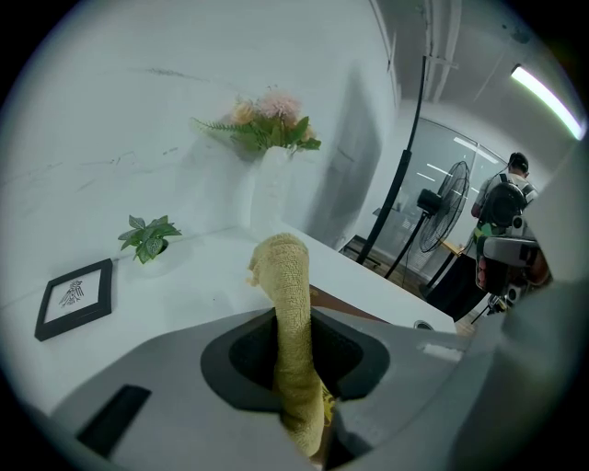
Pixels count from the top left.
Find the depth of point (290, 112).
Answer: I'd estimate 16.9 centimeters.
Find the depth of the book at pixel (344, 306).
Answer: I'd estimate 15.2 centimeters.
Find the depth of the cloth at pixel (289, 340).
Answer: I'd estimate 7.6 centimeters.
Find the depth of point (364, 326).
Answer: I'd estimate 6.2 centimeters.
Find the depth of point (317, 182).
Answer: I'd estimate 58.1 centimeters.
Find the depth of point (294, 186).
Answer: I'd estimate 46.9 centimeters.
